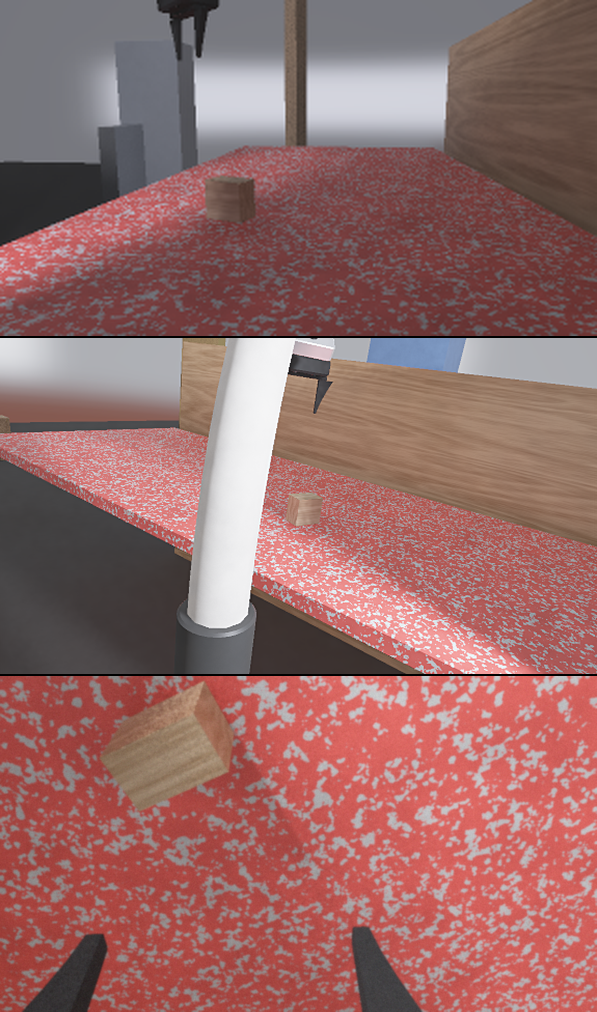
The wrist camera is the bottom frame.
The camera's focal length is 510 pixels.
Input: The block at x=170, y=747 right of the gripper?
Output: No.
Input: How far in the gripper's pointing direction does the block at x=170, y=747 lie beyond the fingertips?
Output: Around 168 mm.
